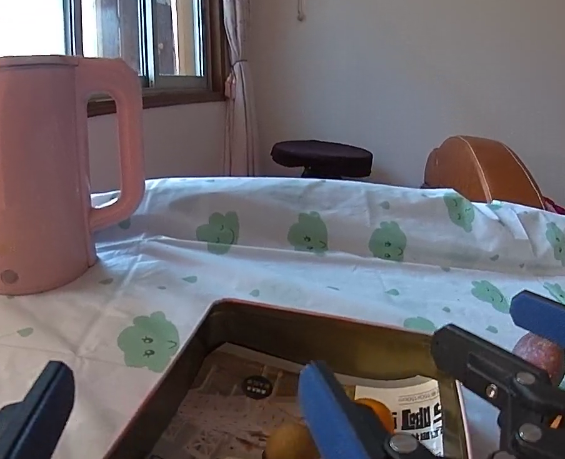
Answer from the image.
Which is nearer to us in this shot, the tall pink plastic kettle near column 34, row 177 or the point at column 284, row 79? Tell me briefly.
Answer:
Looks like the tall pink plastic kettle near column 34, row 177.
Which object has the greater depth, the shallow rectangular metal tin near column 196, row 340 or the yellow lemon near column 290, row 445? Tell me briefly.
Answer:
The shallow rectangular metal tin is more distant.
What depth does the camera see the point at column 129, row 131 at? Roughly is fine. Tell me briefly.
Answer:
Estimated at 13 inches.
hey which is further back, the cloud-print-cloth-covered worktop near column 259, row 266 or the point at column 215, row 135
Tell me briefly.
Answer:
The point at column 215, row 135 is further.
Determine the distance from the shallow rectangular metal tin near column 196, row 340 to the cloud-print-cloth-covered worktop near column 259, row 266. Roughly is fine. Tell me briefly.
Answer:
I'd say 7 inches.
